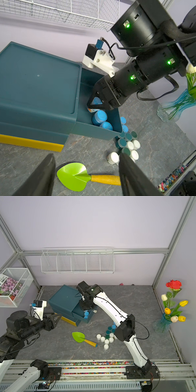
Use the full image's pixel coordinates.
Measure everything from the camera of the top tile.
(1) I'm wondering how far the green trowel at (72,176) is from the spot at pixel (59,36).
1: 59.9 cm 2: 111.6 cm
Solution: 1
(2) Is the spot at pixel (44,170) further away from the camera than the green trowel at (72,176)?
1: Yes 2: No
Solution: 2
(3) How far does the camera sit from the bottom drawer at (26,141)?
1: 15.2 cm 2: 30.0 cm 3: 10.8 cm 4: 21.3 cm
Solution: 2
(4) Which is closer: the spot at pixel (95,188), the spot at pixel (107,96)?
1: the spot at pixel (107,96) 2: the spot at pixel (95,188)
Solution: 1
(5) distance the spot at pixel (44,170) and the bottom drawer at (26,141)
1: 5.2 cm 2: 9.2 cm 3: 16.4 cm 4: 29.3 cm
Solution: 4
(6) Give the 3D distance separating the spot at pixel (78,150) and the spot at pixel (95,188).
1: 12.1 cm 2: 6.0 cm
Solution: 1
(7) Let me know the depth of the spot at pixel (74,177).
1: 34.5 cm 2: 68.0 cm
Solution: 1
